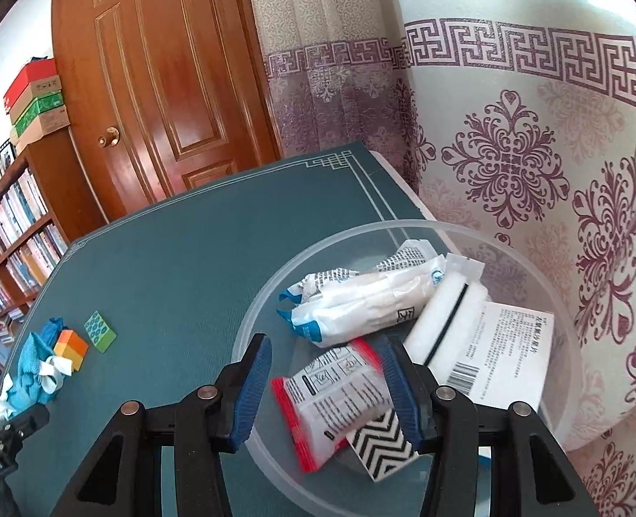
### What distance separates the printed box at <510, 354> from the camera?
About 12.0 cm.

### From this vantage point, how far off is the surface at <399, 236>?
About 22.6 cm.

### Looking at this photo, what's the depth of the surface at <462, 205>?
About 26.4 cm.

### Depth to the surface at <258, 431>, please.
About 11.9 cm.

